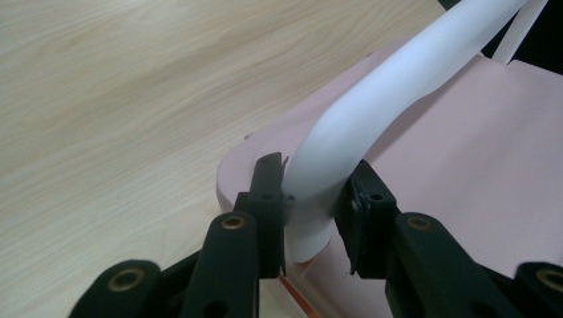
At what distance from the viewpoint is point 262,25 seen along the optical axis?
390 millimetres

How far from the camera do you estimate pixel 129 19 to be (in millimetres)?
342

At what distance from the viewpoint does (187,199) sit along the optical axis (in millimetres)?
301

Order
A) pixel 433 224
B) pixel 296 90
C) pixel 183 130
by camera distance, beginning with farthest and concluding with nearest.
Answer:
pixel 296 90 → pixel 183 130 → pixel 433 224

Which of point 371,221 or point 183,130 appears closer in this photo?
point 371,221

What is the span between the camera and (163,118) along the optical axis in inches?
12.56

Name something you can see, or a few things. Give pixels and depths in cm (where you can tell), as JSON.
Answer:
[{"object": "lid", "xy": [465, 153]}, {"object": "white handle", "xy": [371, 100], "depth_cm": 8.5}]

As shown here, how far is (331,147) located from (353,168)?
0.012m

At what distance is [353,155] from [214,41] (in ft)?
1.087

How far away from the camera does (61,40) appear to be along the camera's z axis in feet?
1.030

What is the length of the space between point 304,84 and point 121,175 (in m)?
0.242

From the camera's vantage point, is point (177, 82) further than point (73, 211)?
Yes

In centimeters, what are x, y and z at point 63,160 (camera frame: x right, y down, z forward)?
(-21.5, 0.2, 28.1)

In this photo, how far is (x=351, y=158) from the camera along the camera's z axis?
87 millimetres

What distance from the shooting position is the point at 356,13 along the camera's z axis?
0.443m

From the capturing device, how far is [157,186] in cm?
29.7

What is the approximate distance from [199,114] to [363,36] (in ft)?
0.901

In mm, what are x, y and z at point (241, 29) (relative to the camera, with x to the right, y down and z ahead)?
(-54, -171, 379)
